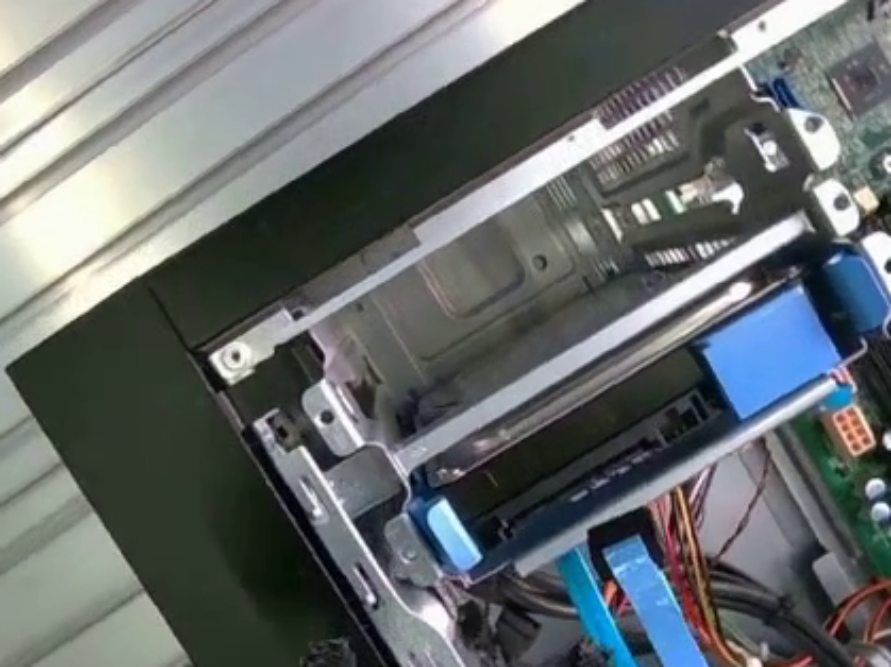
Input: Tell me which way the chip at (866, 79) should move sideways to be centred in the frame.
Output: left
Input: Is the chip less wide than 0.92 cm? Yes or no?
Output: no
